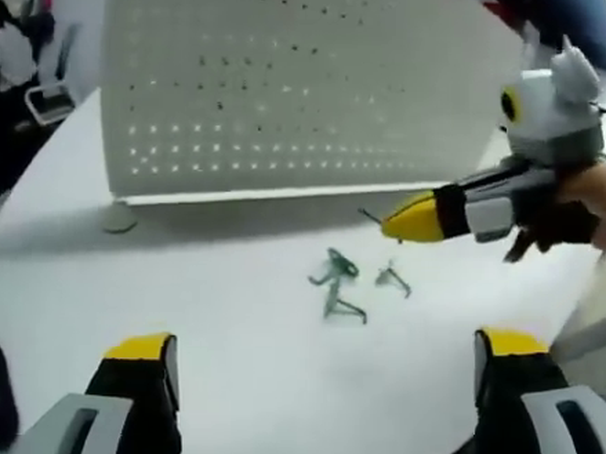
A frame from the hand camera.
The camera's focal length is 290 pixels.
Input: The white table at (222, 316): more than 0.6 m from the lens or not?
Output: no
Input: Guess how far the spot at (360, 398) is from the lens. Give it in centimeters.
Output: 20.7 cm
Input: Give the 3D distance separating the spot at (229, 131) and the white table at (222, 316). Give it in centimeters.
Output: 20.9 cm
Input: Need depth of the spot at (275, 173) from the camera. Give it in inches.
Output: 15.5 in
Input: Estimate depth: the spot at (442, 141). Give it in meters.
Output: 0.482 m
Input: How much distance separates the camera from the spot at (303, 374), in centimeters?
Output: 21.9 cm
